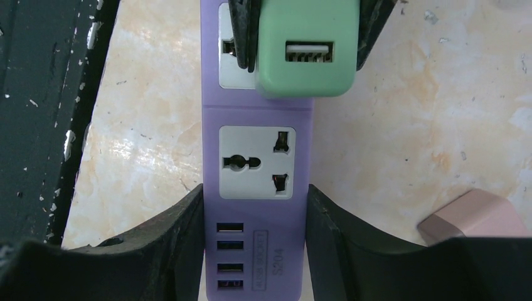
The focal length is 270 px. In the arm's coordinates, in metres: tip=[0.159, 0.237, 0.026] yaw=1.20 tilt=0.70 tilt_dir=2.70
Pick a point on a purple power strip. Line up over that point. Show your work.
Purple power strip: pixel (256, 251)
Where the gripper would land: (259, 189)
Error right in the image ≈ -0.002 m
Error up in the image ≈ -0.022 m
Image right, in the arm's axes = (cos(yaw), sin(yaw)) = (cos(1.20), sin(1.20)) = (0.362, 0.932)
Image up, in the arm's axes = (-sin(yaw), cos(yaw)) = (-0.932, 0.362)
Move = error right × image right + error up × image up = -0.002 × (0.362, 0.932) + (-0.022) × (-0.932, 0.362) = (0.020, -0.010) m
Goal = tip + move = (0.159, 0.237) + (0.020, -0.010) = (0.179, 0.227) m
Length of the move = √(0.020² + (-0.010)²) = 0.022 m
Already lined up (within 0.02 m)? 0.022 ≥ 0.02, so no
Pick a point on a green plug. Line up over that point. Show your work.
Green plug: pixel (305, 50)
Where the gripper would land: (259, 189)
Error right in the image ≈ 0.008 m
Error up in the image ≈ 0.059 m
Image right, in the arm's axes = (cos(yaw), sin(yaw)) = (cos(1.20), sin(1.20)) = (0.362, 0.932)
Image up, in the arm's axes = (-sin(yaw), cos(yaw)) = (-0.932, 0.362)
Move = error right × image right + error up × image up = 0.008 × (0.362, 0.932) + 0.059 × (-0.932, 0.362) = (-0.052, 0.029) m
Goal = tip + move = (0.159, 0.237) + (-0.052, 0.029) = (0.107, 0.266) m
Length of the move = √((-0.052)² + 0.029²) = 0.060 m
Already lined up (within 0.02 m)? 0.060 ≥ 0.02, so no
